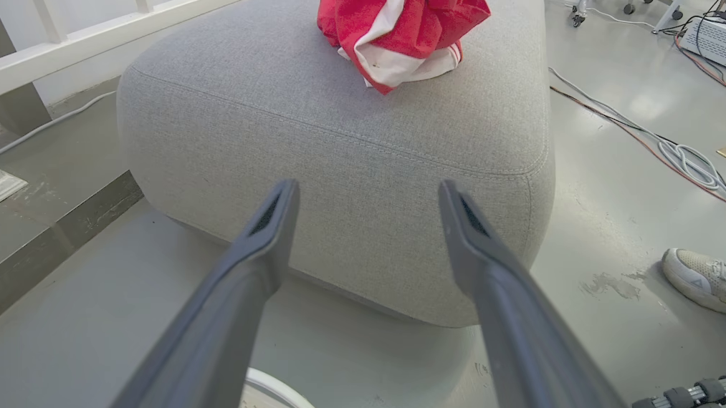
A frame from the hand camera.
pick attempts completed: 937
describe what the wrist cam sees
The view looks down past two gripper fingers at a rounded grey upholstered seat with a crumpled piece of red and white fabric on top. The floor around it is shiny and pale grey, with loose cables and part of a shoe on the right. A white railing runs across the upper left.
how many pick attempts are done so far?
937 pick attempts have been completed.
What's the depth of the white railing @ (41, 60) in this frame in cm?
51.2
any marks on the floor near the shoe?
Yes, there's a rough, darker scuffed patch on the floor beside the shoe.
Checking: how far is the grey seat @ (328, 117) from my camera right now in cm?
33.9
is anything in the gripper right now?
No, the fingers are open with nothing between them.
